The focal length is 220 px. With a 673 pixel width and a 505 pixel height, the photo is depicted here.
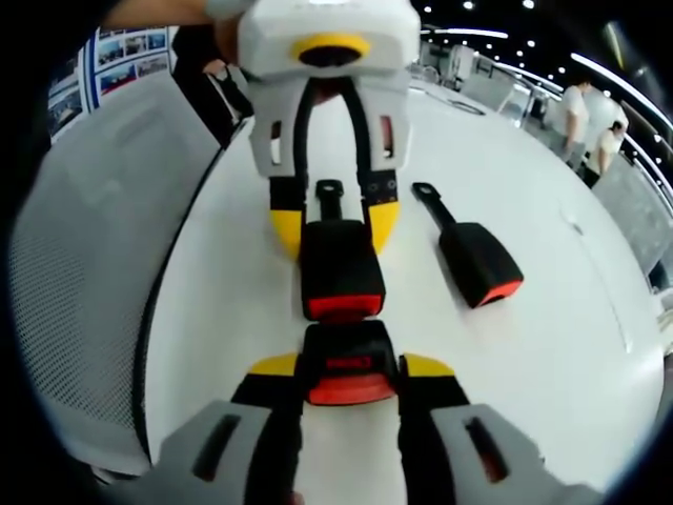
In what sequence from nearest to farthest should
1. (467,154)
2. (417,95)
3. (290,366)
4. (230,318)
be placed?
(290,366), (230,318), (467,154), (417,95)

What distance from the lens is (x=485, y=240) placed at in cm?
15.8

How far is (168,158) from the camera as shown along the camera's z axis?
0.189 metres

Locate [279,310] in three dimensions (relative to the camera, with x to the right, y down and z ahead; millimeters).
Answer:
(-46, 37, 149)

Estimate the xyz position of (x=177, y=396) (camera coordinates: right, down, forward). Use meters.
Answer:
(-0.118, 0.097, 0.100)

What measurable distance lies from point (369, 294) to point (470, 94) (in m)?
1.781

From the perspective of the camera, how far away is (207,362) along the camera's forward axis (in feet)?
0.394

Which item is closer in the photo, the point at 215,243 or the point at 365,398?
the point at 365,398

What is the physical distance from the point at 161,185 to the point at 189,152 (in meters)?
0.082

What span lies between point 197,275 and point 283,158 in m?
0.124

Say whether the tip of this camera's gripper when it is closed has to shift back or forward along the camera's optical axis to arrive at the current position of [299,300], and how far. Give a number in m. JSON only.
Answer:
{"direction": "forward", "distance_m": 0.029}

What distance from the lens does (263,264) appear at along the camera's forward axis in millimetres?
171

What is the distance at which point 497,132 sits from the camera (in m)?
0.511

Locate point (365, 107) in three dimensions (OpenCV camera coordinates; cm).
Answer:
(1.2, -8.6, 10.6)

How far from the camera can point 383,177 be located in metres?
0.131

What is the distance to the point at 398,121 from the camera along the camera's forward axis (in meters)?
0.112

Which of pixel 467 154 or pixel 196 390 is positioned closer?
pixel 196 390

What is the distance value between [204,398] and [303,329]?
88mm

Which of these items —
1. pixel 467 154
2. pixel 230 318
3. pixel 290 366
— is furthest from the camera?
pixel 467 154

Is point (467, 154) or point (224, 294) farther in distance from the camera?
point (467, 154)

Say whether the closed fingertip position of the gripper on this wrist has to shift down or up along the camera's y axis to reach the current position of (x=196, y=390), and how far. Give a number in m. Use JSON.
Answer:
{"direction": "down", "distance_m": 0.029}

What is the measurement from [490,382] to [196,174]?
0.394m

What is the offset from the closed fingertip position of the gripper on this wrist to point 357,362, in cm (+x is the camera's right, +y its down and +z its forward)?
(0.2, -1.0, -2.4)

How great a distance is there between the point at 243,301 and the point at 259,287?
16 millimetres

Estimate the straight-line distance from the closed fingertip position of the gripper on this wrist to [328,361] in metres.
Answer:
0.028

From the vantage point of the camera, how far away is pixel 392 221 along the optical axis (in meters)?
0.149

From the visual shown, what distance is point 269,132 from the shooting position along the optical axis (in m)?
0.110
